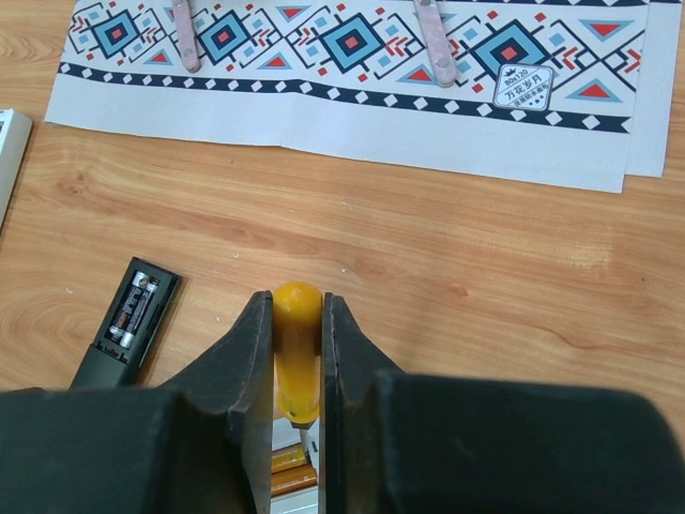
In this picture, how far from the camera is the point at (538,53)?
The point at (538,53) is at a depth of 27.5 cm.

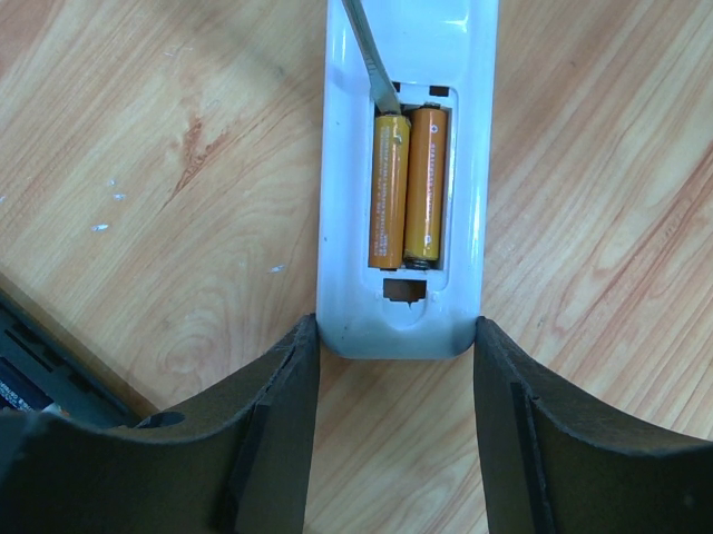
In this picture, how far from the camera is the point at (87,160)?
The point at (87,160) is at a depth of 15.4 cm.

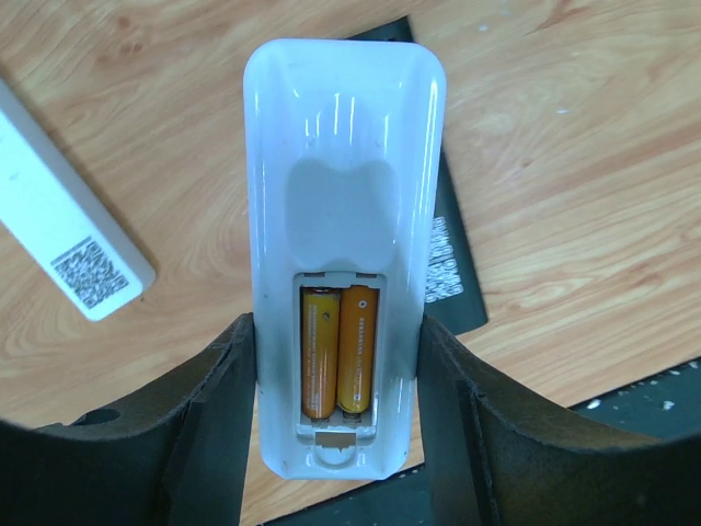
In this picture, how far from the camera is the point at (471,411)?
The point at (471,411) is at a depth of 8.2 cm.

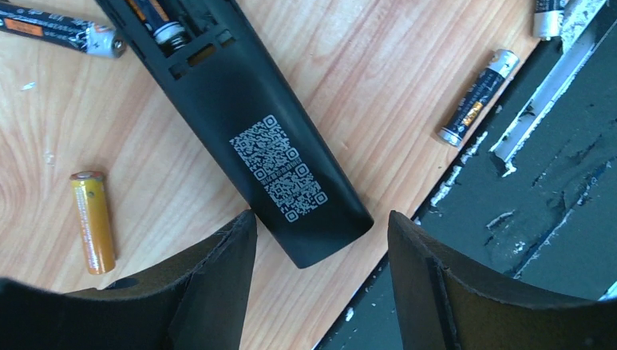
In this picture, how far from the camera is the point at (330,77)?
The point at (330,77) is at a depth of 13.8 cm.

